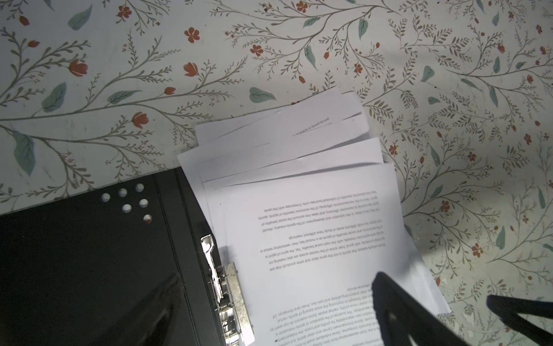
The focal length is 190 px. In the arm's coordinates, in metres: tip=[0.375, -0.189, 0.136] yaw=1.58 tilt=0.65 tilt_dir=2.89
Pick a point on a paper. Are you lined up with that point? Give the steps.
Paper: at (314, 239)
Where the gripper would land if lowered vertically: (253, 242)
Offset right in the picture ≈ 0.070 m
Offset up in the picture ≈ 0.000 m
Picture right, in the arm's axes = (cos(yaw), sin(yaw)) = (cos(1.58), sin(1.58)) = (-0.009, 1.000)
Picture up, in the arm's axes = (-sin(yaw), cos(yaw)) = (-1.000, -0.009)
Move = offset right × picture right + offset up × picture up = 0.070 × (-0.009, 1.000) + 0.000 × (-1.000, -0.009) = (-0.001, 0.070) m
Goal = tip + move = (0.375, -0.189) + (-0.001, 0.070) = (0.374, -0.119) m
Distance to move = √((-0.001)² + 0.070²) = 0.070 m
Lined up (within 0.02 m)? 0.070 ≥ 0.02, so no
